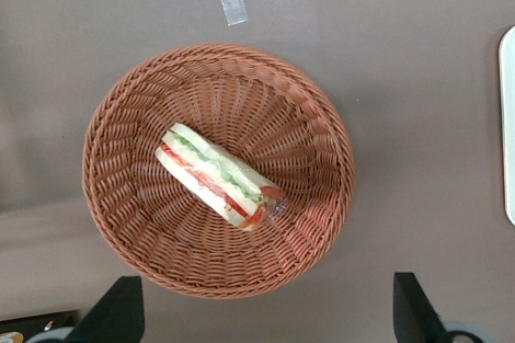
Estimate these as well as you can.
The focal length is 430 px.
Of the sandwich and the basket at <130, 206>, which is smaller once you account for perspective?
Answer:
the sandwich
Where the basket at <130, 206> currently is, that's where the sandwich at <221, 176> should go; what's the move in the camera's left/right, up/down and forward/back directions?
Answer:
left 12.2 centimeters, down 4.5 centimeters, forward 8.0 centimeters
